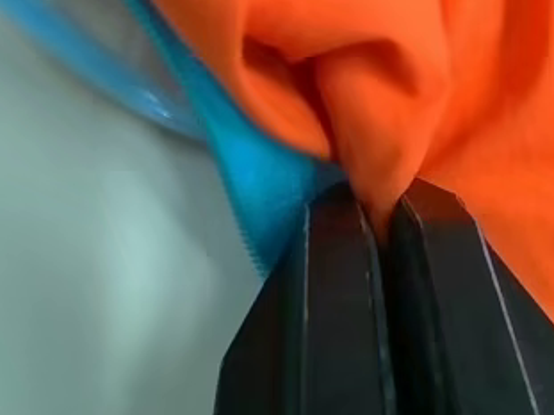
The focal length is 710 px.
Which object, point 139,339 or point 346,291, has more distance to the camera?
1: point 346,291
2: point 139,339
2
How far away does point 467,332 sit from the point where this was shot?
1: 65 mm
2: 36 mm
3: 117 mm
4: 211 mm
1
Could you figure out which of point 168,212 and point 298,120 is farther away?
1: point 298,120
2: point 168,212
2
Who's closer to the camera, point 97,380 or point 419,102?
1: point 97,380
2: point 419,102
2
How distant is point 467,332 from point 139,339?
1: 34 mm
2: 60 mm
2
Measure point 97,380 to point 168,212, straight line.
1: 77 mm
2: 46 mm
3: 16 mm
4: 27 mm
4
